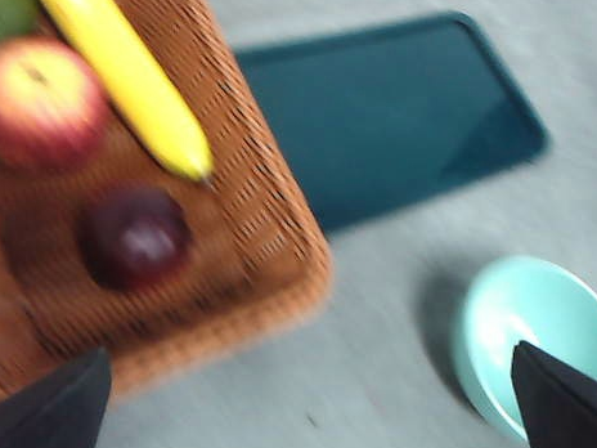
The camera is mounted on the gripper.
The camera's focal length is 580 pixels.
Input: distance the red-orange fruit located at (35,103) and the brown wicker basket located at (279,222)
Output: 14.9 centimetres
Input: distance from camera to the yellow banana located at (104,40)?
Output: 36.6 centimetres
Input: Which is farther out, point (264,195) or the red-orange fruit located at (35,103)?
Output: point (264,195)
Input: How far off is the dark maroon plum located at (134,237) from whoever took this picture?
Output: 30.6 centimetres
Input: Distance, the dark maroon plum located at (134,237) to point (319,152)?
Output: 18.3 centimetres
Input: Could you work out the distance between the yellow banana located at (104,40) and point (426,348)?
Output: 29.3 centimetres
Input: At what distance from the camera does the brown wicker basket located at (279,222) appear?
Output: 35.8 centimetres
